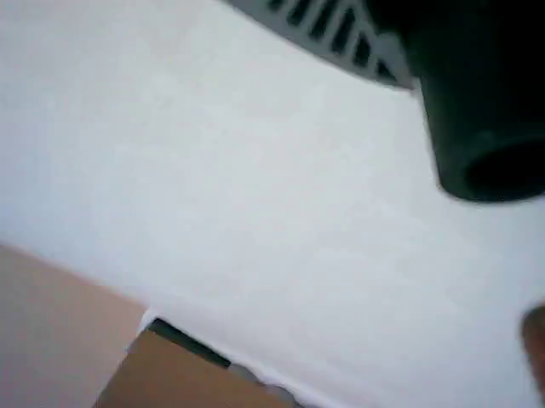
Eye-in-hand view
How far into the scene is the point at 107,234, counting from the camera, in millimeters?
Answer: 257
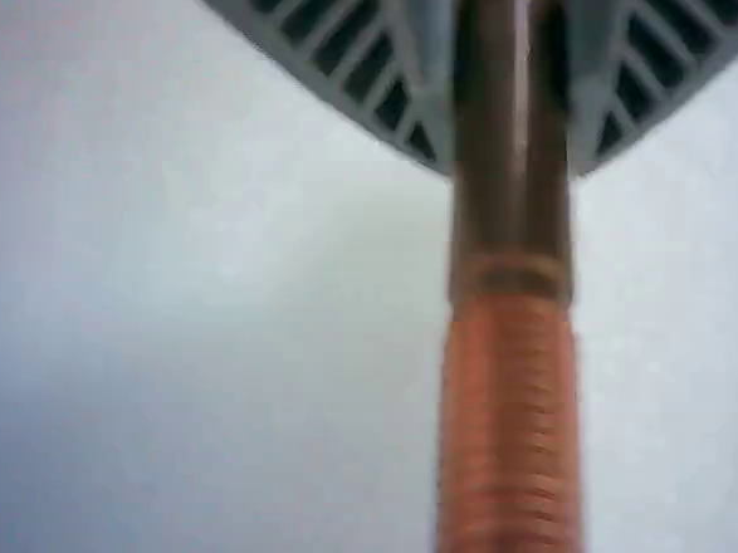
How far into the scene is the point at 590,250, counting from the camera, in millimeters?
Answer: 162
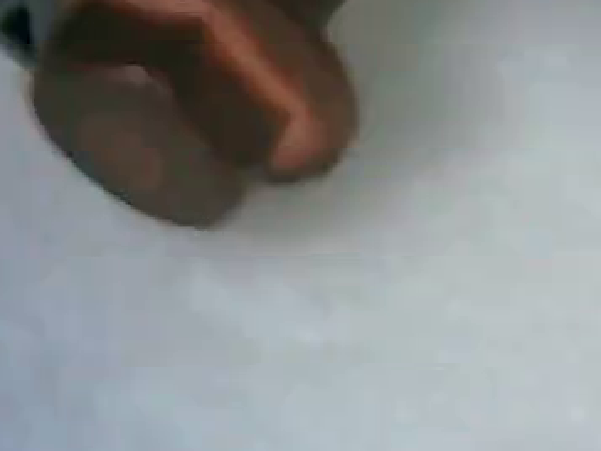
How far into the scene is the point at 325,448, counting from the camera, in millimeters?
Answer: 181
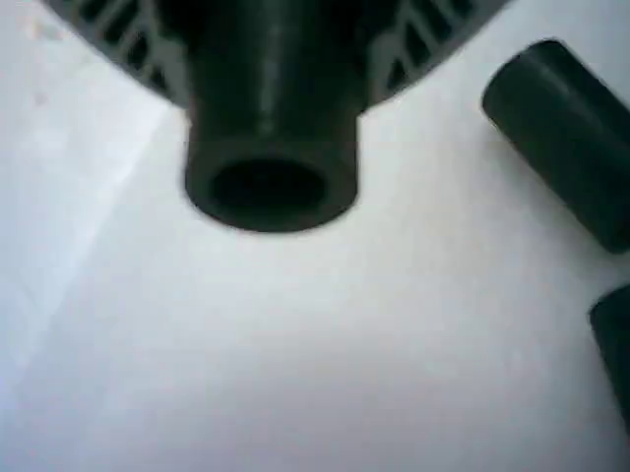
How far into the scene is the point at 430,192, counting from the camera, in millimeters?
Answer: 175
